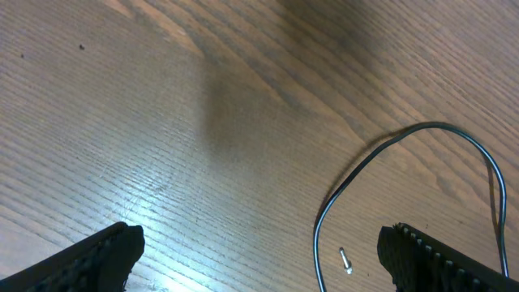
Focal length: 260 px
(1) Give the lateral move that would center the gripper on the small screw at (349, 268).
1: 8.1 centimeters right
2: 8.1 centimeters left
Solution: 1
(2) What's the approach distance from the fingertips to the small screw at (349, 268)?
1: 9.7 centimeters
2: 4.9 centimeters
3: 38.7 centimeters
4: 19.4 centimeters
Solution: 1
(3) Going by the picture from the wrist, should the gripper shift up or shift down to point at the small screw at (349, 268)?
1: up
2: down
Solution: 2
